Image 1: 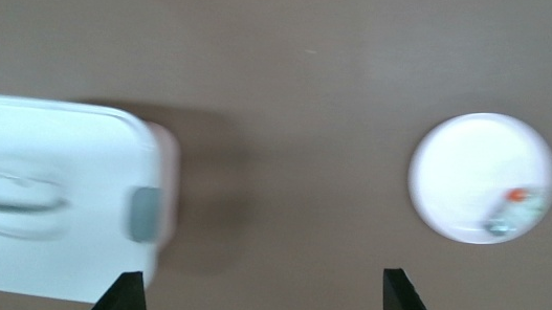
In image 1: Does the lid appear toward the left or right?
left
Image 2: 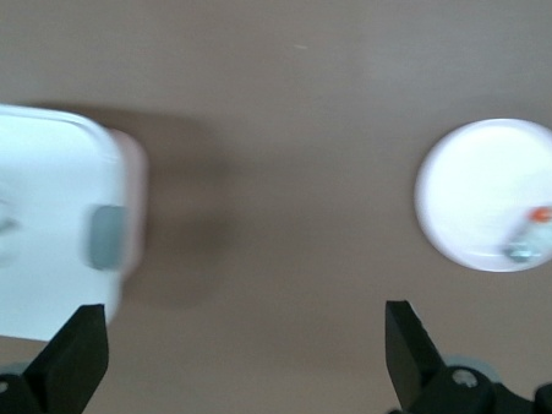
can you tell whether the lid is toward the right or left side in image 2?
left
